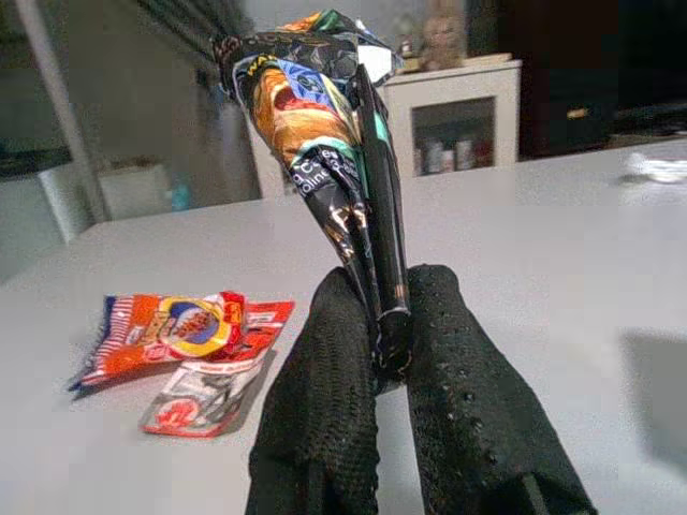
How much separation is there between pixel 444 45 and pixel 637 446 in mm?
1315

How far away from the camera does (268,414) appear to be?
0.066 metres

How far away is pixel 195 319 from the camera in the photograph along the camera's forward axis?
358 millimetres

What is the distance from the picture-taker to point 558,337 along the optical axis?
304 millimetres

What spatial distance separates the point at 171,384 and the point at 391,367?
0.848 feet

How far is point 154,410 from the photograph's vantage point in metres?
0.284

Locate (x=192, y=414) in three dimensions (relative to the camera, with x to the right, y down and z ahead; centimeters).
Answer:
(-9.7, 10.2, 27.5)

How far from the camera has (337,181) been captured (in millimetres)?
98

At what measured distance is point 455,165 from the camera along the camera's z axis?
1247mm

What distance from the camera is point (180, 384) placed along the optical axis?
29.9 cm

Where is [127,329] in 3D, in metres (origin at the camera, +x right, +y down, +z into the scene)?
(-0.178, 0.061, 0.353)

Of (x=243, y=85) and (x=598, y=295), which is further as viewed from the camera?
(x=598, y=295)

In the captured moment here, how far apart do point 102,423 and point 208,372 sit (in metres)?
0.072

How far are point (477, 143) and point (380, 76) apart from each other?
1.166m

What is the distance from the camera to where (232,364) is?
314 mm

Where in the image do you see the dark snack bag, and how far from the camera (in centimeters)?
[322,128], 10.6 centimeters

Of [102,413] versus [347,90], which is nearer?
[347,90]

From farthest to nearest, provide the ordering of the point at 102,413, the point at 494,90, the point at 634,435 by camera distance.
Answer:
1. the point at 494,90
2. the point at 102,413
3. the point at 634,435
